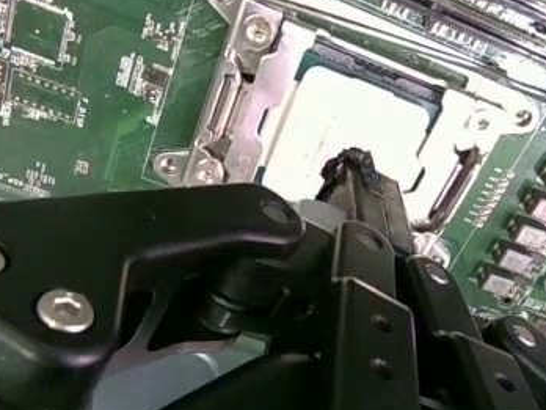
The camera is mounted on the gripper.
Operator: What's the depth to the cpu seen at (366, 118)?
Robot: roughly 18.0 centimetres
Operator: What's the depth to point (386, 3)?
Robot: roughly 17.0 centimetres
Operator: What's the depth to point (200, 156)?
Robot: roughly 19.4 centimetres
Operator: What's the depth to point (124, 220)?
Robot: roughly 9.5 centimetres
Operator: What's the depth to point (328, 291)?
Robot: roughly 10.4 centimetres
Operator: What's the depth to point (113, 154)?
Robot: roughly 20.0 centimetres
